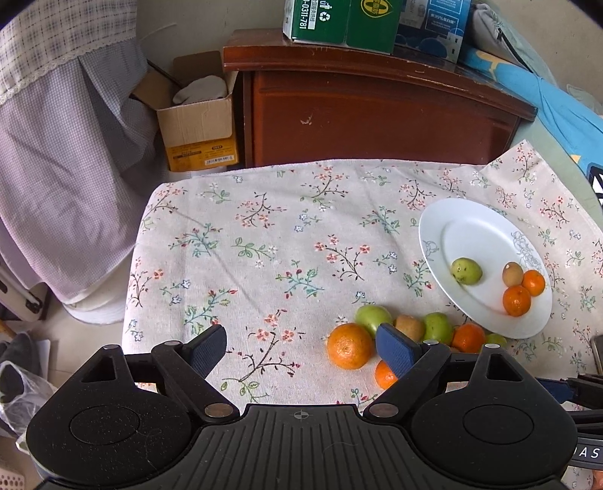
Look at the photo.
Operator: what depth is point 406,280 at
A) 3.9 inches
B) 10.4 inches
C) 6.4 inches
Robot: B)
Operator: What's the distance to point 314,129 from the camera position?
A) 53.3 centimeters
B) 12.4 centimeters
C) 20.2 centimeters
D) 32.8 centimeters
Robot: D)
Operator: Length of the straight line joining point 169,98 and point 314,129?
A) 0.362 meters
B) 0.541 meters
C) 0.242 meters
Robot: A)
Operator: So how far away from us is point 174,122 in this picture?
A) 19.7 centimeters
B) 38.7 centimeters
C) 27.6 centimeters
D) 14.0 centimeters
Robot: B)
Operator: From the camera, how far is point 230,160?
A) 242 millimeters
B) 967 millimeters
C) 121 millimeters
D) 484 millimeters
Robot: D)
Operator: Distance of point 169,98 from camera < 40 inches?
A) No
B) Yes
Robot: B)
